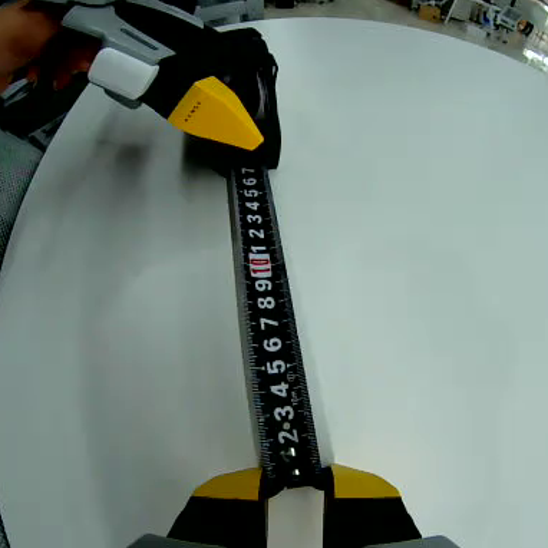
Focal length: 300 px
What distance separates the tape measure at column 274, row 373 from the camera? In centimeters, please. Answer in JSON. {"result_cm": 11.7}
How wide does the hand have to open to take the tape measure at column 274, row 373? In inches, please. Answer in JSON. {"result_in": 0.9}
